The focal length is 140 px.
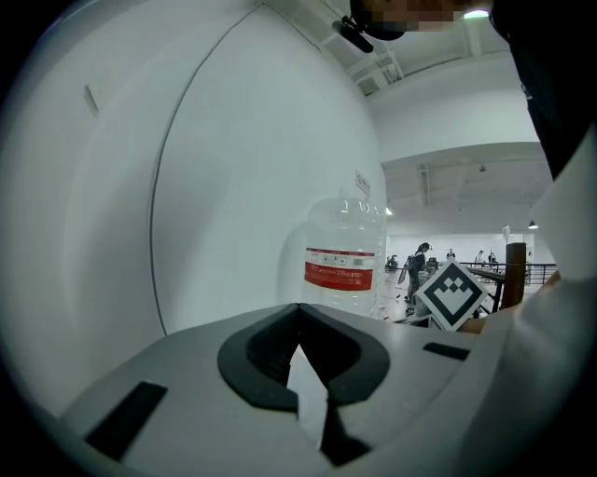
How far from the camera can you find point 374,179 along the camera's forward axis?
115.6cm

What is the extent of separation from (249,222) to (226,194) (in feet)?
0.331

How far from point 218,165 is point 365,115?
1.775 m

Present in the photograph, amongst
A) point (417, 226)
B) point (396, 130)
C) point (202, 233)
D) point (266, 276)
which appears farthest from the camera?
point (417, 226)

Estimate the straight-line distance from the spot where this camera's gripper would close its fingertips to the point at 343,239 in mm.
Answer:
274

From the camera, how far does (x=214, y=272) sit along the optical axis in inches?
12.60

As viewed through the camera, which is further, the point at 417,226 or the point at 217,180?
the point at 417,226

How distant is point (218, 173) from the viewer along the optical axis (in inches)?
12.89

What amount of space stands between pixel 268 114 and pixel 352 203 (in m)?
0.454

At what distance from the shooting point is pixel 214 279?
0.319 metres

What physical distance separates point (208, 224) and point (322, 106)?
0.897m

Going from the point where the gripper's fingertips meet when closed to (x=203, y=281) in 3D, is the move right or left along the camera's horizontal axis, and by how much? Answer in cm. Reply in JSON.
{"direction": "left", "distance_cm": 24.1}

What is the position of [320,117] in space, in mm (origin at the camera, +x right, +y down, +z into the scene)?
(122, -656, 633)

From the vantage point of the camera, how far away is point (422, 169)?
8.192ft

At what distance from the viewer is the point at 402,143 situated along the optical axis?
1200mm

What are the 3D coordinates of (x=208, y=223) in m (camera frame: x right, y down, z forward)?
(-0.222, -0.034, 0.314)

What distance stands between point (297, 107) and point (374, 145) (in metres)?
1.202

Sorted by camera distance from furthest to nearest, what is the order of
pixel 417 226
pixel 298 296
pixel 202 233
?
pixel 417 226 → pixel 298 296 → pixel 202 233

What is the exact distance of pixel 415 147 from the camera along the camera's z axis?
3.583 ft

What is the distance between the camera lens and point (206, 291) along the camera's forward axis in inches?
11.94

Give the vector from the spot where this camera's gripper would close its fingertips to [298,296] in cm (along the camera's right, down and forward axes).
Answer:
(-0.9, 17.8, 40.6)

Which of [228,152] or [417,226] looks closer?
[228,152]

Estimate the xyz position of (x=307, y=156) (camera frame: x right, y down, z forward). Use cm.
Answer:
(3.9, -34.4, 55.7)

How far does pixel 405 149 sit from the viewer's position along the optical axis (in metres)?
1.185

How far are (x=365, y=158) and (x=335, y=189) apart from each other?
64.3 centimetres

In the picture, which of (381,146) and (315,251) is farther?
(381,146)

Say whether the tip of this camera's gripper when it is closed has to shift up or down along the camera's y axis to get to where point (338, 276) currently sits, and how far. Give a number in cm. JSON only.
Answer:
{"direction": "down", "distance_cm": 4.7}
